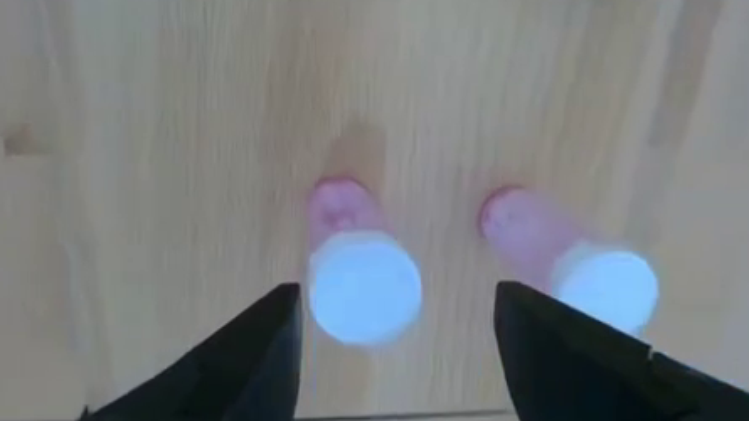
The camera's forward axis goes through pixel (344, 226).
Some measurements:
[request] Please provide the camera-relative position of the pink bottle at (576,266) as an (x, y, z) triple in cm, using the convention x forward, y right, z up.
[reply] [13.8, 5.9, -1.2]
